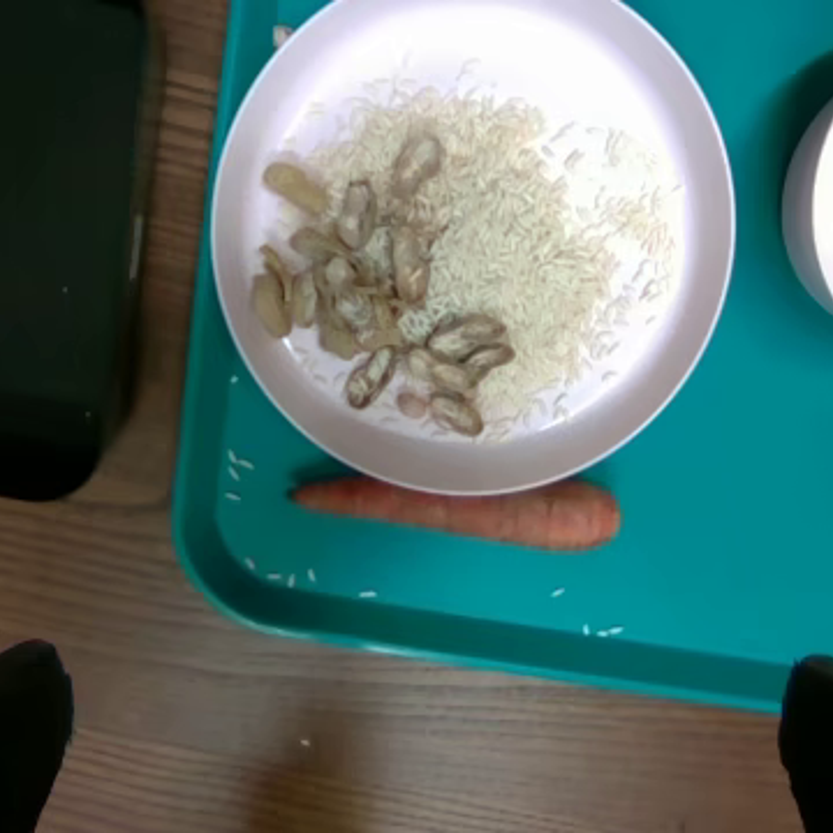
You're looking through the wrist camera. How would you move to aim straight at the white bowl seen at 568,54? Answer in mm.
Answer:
right: 50 millimetres; up: 71 millimetres
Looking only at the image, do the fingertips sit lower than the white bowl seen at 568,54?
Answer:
yes
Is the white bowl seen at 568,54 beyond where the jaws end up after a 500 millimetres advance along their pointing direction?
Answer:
no
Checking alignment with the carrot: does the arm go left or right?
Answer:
right
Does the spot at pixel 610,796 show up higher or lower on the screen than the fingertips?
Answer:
lower
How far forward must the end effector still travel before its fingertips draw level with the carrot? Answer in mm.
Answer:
171 millimetres
